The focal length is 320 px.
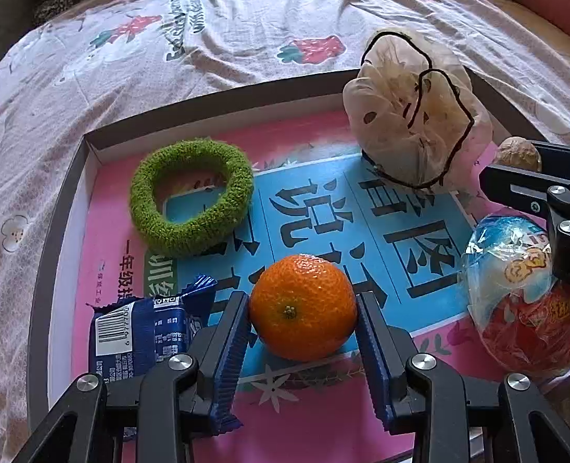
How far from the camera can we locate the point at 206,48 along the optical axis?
0.960 ft

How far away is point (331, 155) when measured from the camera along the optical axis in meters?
0.19

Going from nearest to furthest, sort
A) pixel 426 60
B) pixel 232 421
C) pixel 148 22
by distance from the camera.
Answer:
pixel 232 421
pixel 426 60
pixel 148 22

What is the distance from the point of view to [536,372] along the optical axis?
86mm

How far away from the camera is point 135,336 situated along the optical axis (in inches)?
4.41

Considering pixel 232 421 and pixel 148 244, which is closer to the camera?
pixel 232 421

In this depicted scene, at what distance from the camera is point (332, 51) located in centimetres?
27.8

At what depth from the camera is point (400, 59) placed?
164 mm

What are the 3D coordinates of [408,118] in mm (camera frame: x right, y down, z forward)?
(67, -61, 159)

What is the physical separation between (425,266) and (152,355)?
5.03 inches

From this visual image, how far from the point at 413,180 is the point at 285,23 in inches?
10.97

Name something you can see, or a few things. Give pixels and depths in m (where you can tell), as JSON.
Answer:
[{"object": "foil-wrapped egg", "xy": [521, 293], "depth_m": 0.087}, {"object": "shallow box", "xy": [66, 226], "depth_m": 0.162}, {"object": "blue snack packet", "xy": [139, 332], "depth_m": 0.113}, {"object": "green fuzzy ring", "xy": [192, 197]}, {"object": "gauzy scrunchie", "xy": [415, 116], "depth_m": 0.157}]

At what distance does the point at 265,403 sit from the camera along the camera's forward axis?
0.12m

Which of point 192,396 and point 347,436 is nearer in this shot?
point 192,396

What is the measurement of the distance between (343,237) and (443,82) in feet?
0.36

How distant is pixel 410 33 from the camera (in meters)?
0.17

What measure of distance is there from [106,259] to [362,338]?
0.15 meters

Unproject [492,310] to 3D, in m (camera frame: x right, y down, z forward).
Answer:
(0.074, 0.030, 0.096)
